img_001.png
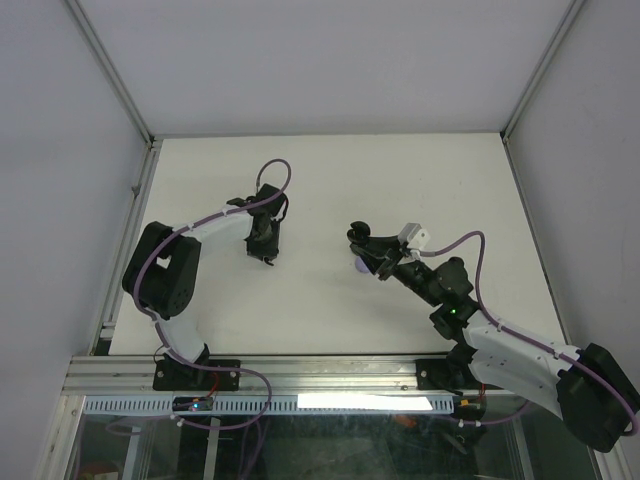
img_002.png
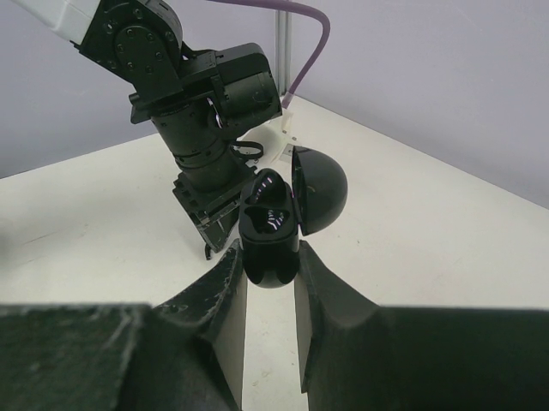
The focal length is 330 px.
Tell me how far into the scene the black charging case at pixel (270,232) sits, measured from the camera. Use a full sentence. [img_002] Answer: The camera sees the black charging case at pixel (270,232) at a depth of 11.1 centimetres.
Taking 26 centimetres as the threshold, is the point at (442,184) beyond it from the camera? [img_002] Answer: Yes
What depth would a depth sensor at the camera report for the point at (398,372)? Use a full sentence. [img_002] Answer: From the lens, the point at (398,372) is about 3.8 centimetres away.
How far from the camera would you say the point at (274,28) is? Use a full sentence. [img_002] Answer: The range from the camera to the point at (274,28) is 85.2 centimetres.
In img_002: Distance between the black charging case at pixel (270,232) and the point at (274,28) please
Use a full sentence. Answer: Between the black charging case at pixel (270,232) and the point at (274,28), the distance is 87.6 centimetres.
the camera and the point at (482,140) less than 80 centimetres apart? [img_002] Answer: Yes
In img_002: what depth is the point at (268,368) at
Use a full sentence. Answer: In camera coordinates, the point at (268,368) has a depth of 32.1 centimetres.
